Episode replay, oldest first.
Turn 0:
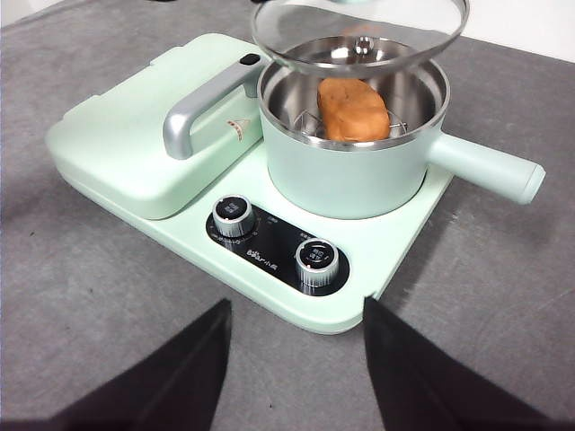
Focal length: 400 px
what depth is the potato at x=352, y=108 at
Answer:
about 32.5cm
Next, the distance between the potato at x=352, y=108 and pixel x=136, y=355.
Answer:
about 27.1cm
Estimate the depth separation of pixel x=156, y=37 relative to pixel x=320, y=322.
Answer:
about 41.4cm
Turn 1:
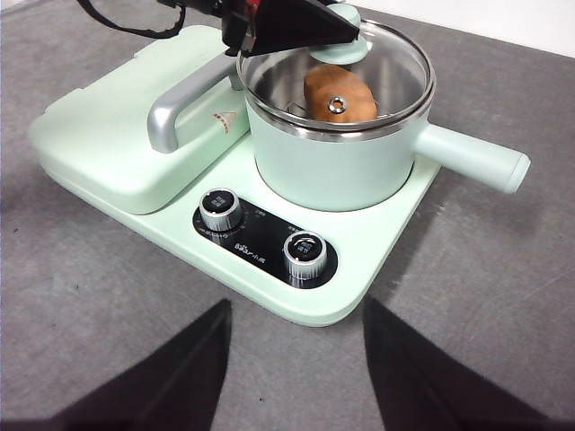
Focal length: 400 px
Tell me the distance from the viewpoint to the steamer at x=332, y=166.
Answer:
about 31.1cm
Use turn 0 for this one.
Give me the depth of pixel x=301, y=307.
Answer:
about 30.2cm
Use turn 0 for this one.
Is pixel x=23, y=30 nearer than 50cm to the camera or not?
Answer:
nope
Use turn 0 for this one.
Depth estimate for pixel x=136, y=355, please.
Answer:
about 34.0cm
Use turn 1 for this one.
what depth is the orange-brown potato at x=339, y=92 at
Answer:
about 32.5cm
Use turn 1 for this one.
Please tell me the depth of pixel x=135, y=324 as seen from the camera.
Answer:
about 35.1cm
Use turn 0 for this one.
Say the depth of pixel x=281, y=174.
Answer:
about 35.5cm
